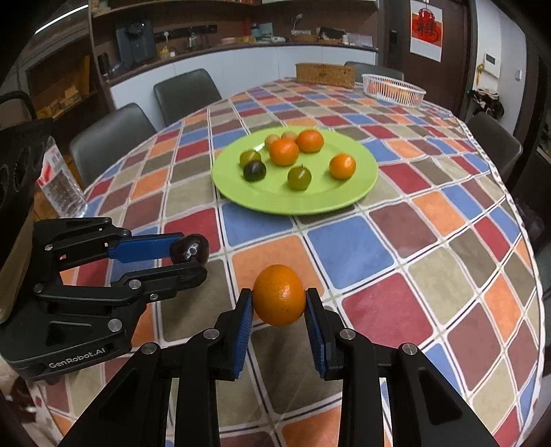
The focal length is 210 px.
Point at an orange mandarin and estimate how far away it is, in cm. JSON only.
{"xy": [279, 294], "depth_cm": 10.4}
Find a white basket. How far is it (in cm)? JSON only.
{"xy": [394, 89], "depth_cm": 53.7}
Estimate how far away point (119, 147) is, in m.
0.630
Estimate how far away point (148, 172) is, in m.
0.333
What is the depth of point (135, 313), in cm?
8.1
